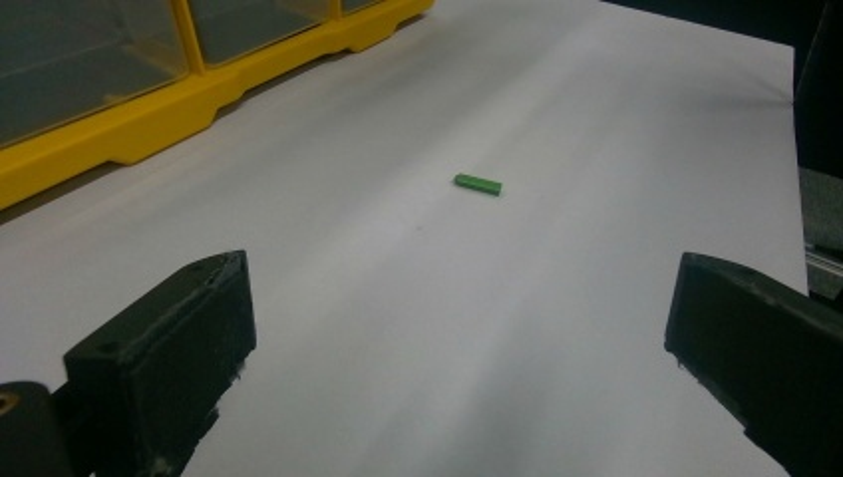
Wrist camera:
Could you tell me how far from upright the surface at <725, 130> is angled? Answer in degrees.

90

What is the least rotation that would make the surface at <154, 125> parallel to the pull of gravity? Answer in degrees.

0

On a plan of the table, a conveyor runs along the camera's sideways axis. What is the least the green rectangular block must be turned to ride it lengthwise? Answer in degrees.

21

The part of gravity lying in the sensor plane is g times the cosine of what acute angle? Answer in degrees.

46

